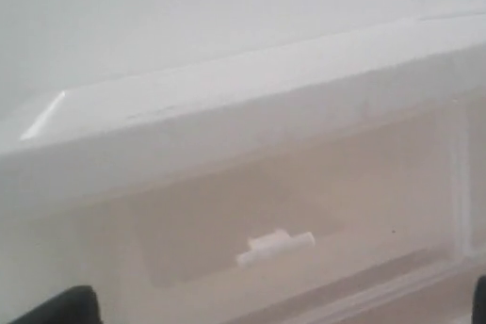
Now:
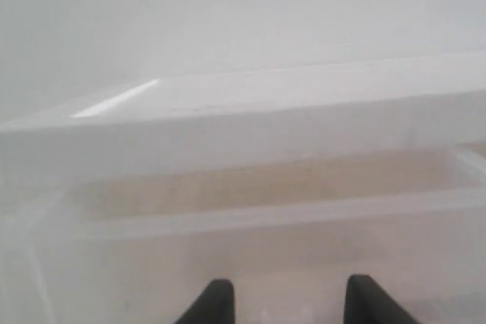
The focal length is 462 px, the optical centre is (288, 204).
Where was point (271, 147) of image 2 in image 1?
[242, 138]
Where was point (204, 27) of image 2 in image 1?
[108, 30]
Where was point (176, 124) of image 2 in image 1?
[146, 129]
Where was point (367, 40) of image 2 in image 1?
[275, 26]
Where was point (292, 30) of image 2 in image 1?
[200, 23]
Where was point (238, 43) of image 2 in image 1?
[147, 42]
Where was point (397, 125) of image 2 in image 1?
[352, 100]
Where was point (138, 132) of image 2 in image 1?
[109, 143]
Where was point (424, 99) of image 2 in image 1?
[371, 73]
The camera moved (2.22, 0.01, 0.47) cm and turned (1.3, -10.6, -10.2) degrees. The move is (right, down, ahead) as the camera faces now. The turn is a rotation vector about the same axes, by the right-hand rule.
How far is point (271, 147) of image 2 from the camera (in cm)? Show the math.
Same point in image 1: (242, 138)
Lens distortion: small
Without the rotation = (242, 138) rotated by (-1.3, 10.6, 10.2) degrees = (339, 149)
Parallax in x = 339 - 271 = 68 px
Pixels from centre = 339 - 288 = 51 px
Depth = (focal length * move right - pixels from centre * move ahead) / parallax = (462 * 2.22 - 51 * 0.47) / 68 = (1025.64 - 23.97) / 68 = 1001.67 / 68 = 14.7 cm
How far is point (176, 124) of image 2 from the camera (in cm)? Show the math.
Same point in image 1: (146, 129)
Lens distortion: small
Without the rotation = (146, 129) rotated by (-1.3, 10.6, 10.2) degrees = (249, 127)
Parallax in x = 249 - 176 = 73 px
Pixels from centre = 249 - 288 = -39 px
Depth = (focal length * move right - pixels from centre * move ahead) / parallax = (462 * 2.22 - (-39) * 0.47) / 73 = (1025.64 - (-18.33)) / 73 = 1043.97 / 73 = 14.3 cm
